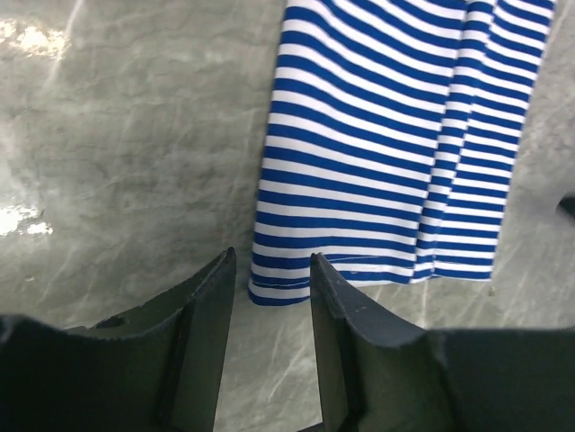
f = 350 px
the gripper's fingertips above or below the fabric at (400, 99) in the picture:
below
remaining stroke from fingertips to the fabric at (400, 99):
0.087 metres
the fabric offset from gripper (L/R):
0.066 metres to the right
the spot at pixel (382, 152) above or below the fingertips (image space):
above
